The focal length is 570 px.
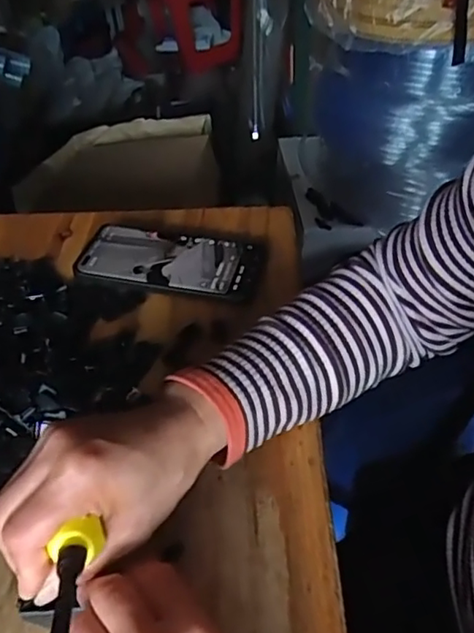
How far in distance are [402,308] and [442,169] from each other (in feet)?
1.998

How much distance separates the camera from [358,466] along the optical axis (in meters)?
0.812

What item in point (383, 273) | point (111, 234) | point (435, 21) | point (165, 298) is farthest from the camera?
point (435, 21)

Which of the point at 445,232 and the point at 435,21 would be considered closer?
the point at 445,232

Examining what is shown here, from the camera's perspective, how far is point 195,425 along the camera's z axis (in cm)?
31.3

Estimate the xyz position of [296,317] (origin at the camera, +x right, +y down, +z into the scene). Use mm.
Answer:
(39, 0, 374)

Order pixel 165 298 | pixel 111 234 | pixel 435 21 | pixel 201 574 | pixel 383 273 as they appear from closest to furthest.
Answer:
pixel 201 574
pixel 383 273
pixel 165 298
pixel 111 234
pixel 435 21

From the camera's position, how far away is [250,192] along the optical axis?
1281mm

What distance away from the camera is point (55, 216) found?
1.950ft

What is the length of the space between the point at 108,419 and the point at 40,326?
17.3cm

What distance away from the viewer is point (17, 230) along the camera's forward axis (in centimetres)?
58.9

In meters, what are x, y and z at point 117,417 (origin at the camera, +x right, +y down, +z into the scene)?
(-0.066, 0.055, 0.314)

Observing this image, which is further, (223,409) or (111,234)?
(111,234)

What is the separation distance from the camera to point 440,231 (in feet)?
1.116

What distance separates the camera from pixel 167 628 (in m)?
0.244

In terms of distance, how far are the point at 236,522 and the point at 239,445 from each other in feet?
0.151

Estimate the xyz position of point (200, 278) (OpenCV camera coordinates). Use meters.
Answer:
(-0.032, -0.032, 0.487)

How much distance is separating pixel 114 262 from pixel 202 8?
239.8 cm

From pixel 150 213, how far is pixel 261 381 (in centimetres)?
31.0

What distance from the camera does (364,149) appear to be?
917 millimetres

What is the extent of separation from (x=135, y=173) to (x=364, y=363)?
2.467 ft

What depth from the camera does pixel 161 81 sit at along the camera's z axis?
2127 millimetres

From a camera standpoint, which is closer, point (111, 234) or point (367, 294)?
point (367, 294)
